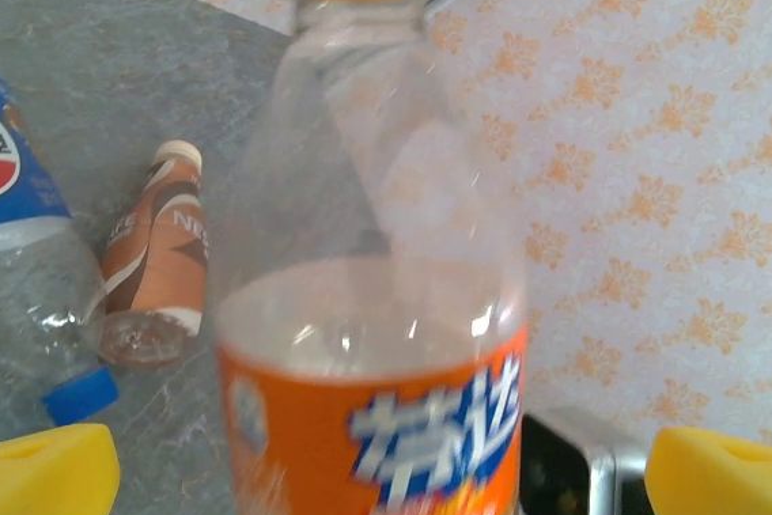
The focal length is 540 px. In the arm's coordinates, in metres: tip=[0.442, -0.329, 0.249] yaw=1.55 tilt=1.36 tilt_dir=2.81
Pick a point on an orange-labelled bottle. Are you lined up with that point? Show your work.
Orange-labelled bottle: pixel (381, 374)
Where the gripper would land if lowered vertically: (380, 450)
Error right in the picture ~ -0.009 m
Error up in the picture ~ 0.009 m
Picture right, in the arm's axes = (cos(yaw), sin(yaw)) = (cos(1.55), sin(1.55)) = (0.021, 1.000)
Picture up, in the arm's axes = (-sin(yaw), cos(yaw)) = (-1.000, 0.021)
Move = error right * picture right + error up * picture up = -0.009 * (0.021, 1.000) + 0.009 * (-1.000, 0.021) = (-0.009, -0.009) m
Goal = tip + move = (0.442, -0.329) + (-0.009, -0.009) = (0.433, -0.338) m
Length of the move = sqrt((-0.009)**2 + (-0.009)**2) = 0.013 m
Lined up (within 0.02 m)? 0.013 < 0.02, so yes
